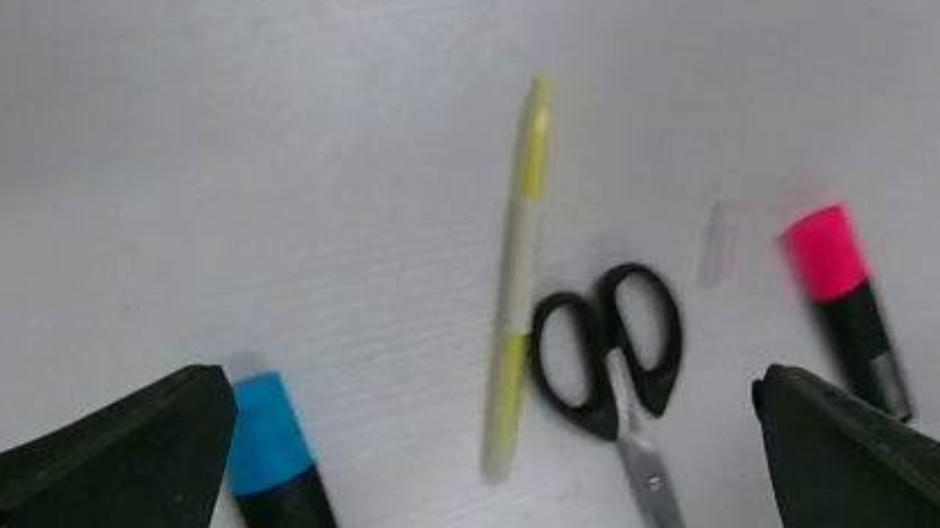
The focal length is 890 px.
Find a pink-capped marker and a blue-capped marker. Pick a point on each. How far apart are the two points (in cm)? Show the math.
Pink-capped marker: at (832, 273), depth ~ 36.3 cm
Blue-capped marker: at (275, 477), depth ~ 27.6 cm
Difference across the image ~ 21.4 cm
Depth difference = 36.3 - 27.6 = 8.7 cm
Straight-line distance = sqrt(difference across the image**2 + depth difference**2) = sqrt(21.4**2 + 8.7**2) = 23.1 cm
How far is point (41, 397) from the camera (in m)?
0.262
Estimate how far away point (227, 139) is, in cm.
27.9
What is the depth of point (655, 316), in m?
0.345
